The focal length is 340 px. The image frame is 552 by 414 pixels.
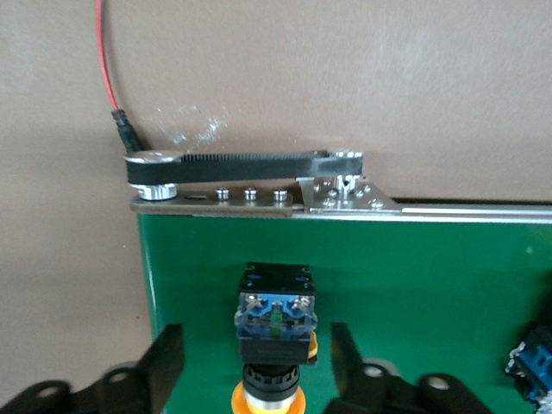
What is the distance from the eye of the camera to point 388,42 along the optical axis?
20.2cm

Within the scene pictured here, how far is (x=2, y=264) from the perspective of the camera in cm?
24.7

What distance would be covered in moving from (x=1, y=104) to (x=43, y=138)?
0.099ft

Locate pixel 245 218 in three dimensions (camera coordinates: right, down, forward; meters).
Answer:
(-0.016, 0.004, 0.165)

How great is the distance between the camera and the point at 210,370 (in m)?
0.19

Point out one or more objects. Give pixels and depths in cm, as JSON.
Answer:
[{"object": "yellow-capped button", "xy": [276, 323], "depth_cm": 14.7}]

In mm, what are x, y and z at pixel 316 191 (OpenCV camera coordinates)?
(21, -11, 186)

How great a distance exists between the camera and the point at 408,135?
0.22 m

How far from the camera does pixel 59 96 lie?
211 mm

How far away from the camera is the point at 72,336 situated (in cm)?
26.8

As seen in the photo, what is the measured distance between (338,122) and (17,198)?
0.23m

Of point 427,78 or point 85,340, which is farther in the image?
point 85,340

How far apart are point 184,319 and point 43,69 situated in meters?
0.18

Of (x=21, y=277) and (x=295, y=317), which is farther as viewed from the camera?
(x=21, y=277)

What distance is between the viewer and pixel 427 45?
203mm

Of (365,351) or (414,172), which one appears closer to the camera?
(365,351)

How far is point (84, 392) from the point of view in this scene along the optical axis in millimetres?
110

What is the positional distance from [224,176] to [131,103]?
0.313ft
